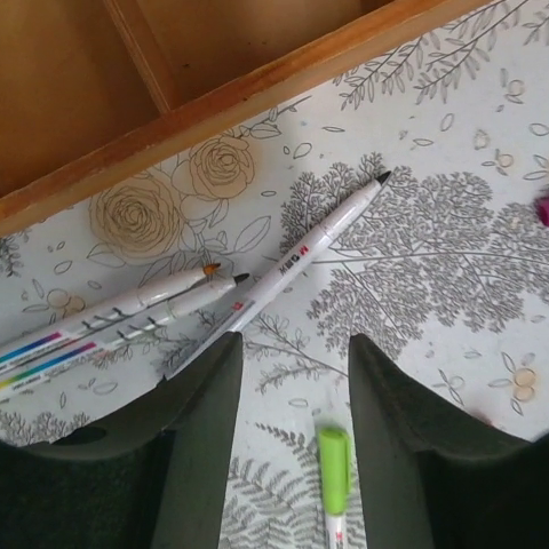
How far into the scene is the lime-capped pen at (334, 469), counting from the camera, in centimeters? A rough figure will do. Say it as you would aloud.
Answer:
twenty-two centimetres
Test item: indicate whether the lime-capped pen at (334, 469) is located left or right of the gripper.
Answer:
right
